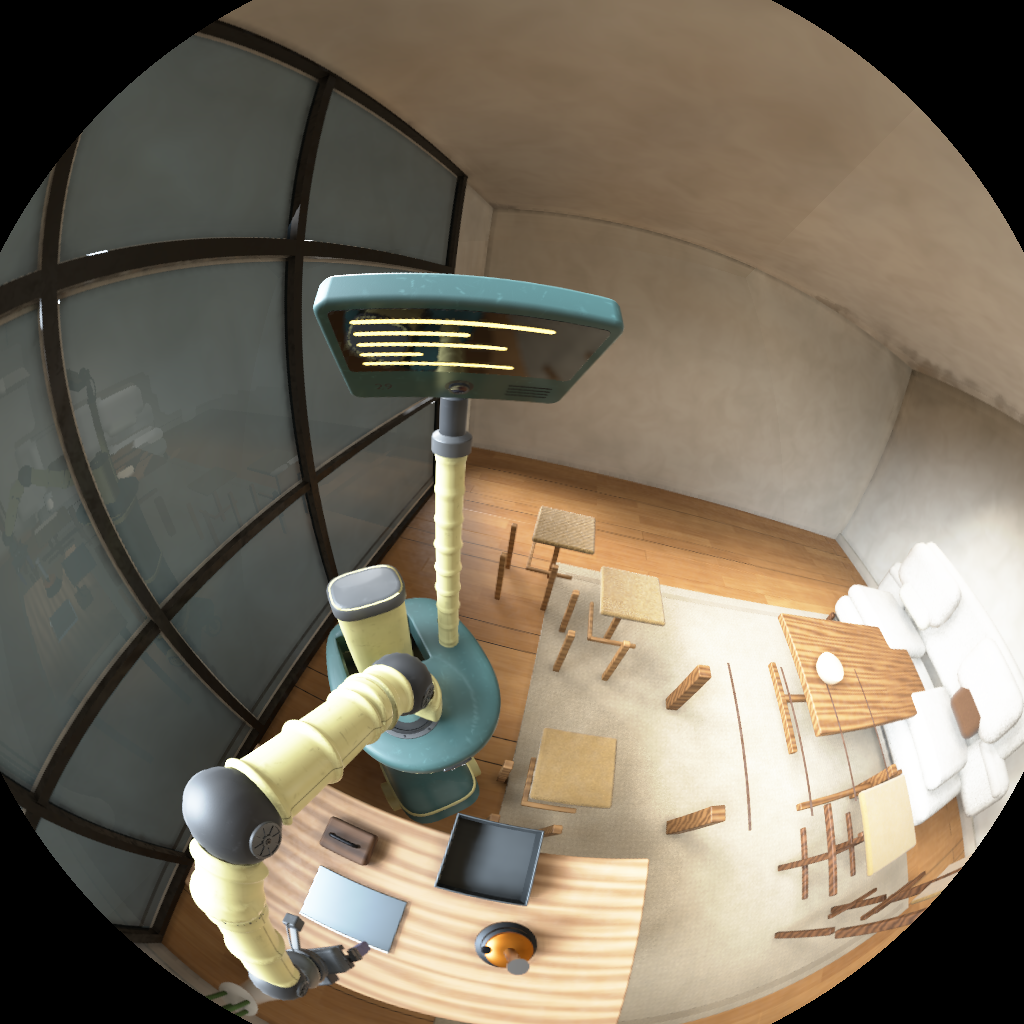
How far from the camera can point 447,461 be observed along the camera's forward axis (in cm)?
47.4

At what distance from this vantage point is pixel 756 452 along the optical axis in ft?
11.716

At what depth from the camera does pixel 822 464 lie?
334.6 centimetres

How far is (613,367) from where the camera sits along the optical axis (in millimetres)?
3516

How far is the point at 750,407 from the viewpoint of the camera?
3316 mm

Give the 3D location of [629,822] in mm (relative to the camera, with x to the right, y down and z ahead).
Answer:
(579, 1529, 1146)

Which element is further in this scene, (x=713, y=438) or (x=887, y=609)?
(x=713, y=438)

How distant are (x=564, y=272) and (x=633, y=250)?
800 millimetres

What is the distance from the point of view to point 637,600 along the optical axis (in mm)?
1879

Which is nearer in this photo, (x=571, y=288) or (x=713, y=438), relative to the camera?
(x=571, y=288)

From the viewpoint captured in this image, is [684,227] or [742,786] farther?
[684,227]

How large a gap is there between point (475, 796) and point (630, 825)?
0.823 meters

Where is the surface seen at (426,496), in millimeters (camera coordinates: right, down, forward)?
(-816, -148, 3231)

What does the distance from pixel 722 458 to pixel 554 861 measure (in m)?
4.348

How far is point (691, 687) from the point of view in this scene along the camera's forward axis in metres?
1.553

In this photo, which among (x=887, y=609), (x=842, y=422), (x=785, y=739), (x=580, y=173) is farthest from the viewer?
(x=842, y=422)

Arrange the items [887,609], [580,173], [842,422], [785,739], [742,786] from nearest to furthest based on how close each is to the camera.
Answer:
1. [742,786]
2. [785,739]
3. [580,173]
4. [887,609]
5. [842,422]

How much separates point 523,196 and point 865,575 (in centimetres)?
624.7

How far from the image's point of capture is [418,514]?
10.048ft

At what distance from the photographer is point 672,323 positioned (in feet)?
10.125

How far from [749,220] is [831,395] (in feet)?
9.121

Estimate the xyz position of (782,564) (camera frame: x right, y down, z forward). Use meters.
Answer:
(3.111, 0.604, 3.101)

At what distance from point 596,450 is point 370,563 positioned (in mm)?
2911
